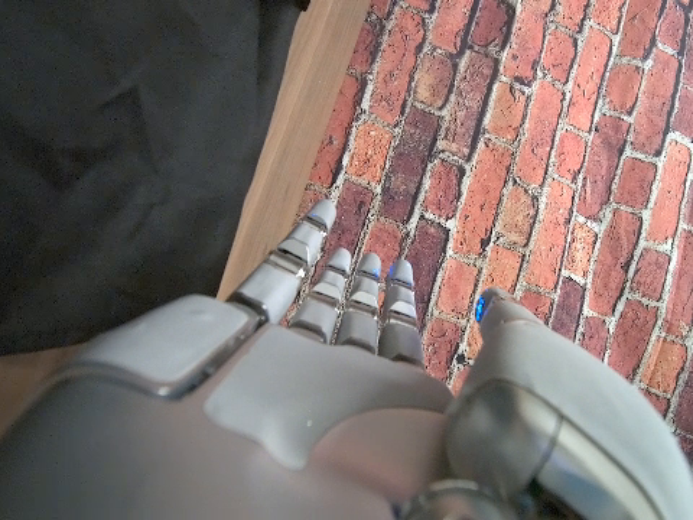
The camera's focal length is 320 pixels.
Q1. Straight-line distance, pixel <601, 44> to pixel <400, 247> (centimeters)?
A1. approx. 51.7 centimeters

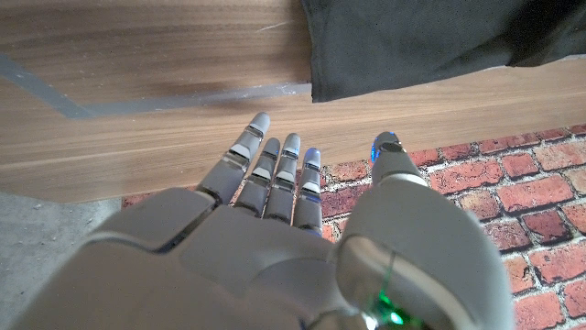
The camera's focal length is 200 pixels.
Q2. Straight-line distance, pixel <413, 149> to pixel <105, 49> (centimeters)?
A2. approx. 53.3 centimeters

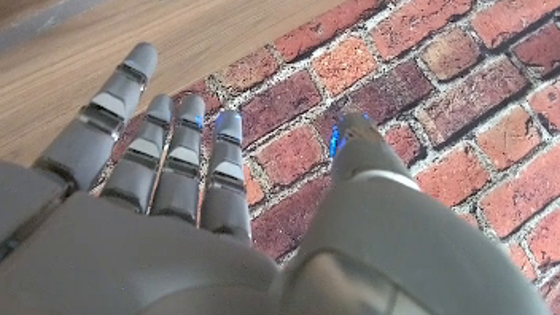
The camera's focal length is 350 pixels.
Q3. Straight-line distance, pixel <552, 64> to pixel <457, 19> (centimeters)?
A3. approx. 15.0 centimeters

